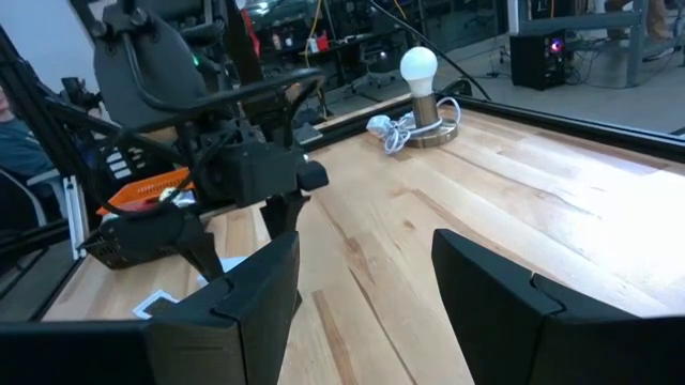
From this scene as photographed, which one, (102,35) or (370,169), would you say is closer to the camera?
(102,35)

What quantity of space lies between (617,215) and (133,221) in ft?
1.343

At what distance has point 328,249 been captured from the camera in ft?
1.295

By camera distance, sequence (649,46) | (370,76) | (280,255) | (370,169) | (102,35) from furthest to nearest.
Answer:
1. (370,76)
2. (649,46)
3. (370,169)
4. (102,35)
5. (280,255)

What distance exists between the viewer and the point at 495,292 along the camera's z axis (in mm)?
72

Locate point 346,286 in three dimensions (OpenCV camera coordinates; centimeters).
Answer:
(0.5, 9.2, 33.3)

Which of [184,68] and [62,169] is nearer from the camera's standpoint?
[184,68]

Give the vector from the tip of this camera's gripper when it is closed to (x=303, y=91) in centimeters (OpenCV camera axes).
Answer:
(-3.7, -8.9, 14.1)

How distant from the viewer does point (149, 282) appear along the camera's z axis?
1.419 feet

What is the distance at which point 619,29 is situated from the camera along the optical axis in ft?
9.162

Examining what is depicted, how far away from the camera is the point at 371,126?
2.202ft

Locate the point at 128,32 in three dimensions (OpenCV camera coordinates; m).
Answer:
(-0.127, -0.094, 0.208)

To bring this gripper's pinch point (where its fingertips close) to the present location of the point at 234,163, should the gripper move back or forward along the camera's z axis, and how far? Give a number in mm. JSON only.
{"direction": "forward", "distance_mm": 148}

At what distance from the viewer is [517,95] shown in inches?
126.42

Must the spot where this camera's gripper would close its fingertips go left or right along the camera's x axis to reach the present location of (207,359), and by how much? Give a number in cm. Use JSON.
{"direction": "left", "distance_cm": 2.9}

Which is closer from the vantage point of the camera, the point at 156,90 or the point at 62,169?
the point at 156,90

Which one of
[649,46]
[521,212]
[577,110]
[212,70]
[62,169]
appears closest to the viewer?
[212,70]

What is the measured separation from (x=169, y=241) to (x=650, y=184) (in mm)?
445

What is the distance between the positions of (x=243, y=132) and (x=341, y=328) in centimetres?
18.4

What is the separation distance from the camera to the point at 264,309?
74 millimetres

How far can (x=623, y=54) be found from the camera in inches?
117.32

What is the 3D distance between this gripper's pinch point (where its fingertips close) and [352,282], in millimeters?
237

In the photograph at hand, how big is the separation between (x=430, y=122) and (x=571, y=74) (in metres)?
3.340

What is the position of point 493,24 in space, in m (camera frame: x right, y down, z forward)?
(2.004, -2.167, 4.537)

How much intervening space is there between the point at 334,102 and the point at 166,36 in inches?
160.92

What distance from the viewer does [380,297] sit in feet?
1.012

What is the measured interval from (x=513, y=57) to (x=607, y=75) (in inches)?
30.58
